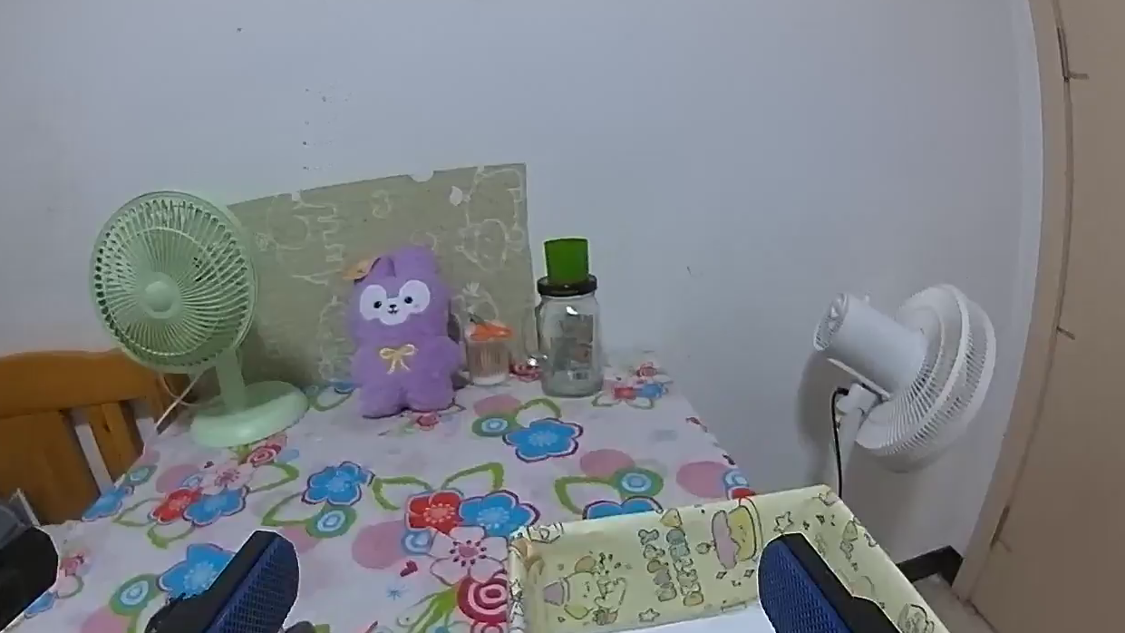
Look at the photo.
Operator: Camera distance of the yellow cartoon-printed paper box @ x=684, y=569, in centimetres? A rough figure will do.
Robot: 31 centimetres
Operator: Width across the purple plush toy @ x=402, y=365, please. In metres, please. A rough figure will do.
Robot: 0.13 metres
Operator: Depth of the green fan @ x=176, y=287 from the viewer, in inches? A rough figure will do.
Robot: 20 inches
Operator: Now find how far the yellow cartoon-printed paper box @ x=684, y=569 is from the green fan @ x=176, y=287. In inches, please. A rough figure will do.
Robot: 22 inches
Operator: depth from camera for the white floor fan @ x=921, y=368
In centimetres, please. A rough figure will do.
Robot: 64 centimetres
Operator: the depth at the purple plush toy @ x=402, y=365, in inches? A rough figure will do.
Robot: 26 inches
